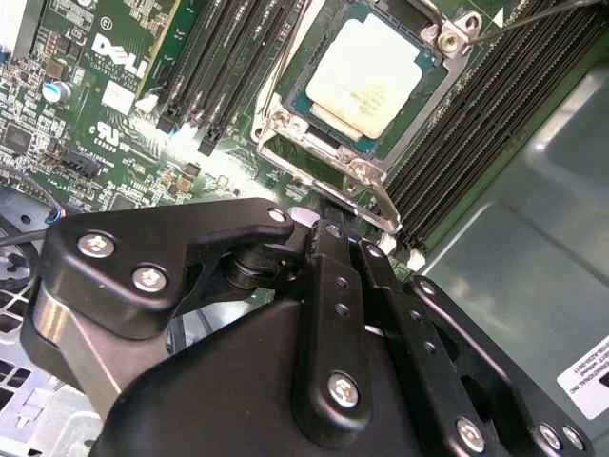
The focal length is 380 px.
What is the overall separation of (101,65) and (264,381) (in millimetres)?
175

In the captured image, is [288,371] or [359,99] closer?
[288,371]

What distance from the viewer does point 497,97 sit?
18.5 cm

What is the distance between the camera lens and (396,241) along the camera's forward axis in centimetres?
20.8

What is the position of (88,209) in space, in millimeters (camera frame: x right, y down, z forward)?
(-119, -9, 208)

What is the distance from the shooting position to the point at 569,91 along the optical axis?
188 mm

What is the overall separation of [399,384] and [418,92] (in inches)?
5.77

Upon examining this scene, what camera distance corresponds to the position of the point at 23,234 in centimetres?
19.6

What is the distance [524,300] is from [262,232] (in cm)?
11.8

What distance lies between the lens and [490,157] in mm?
198

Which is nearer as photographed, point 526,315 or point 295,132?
point 526,315

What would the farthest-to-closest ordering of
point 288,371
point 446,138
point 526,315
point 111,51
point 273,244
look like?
point 446,138 → point 111,51 → point 526,315 → point 273,244 → point 288,371

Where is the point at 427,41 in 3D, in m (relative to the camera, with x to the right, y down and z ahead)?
(0.057, -0.085, 0.171)

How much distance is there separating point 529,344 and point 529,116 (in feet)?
0.376

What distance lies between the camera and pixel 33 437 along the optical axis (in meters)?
0.166

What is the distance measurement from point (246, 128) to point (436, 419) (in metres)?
0.159

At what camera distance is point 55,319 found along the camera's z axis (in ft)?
0.227

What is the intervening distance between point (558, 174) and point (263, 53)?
0.148 metres

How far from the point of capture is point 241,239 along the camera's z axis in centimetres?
10.1

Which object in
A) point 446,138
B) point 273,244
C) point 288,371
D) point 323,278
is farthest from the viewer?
point 446,138

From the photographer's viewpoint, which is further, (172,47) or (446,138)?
(446,138)

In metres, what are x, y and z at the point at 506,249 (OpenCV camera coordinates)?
(0.097, 0.011, 0.177)

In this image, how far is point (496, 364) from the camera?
0.097 meters
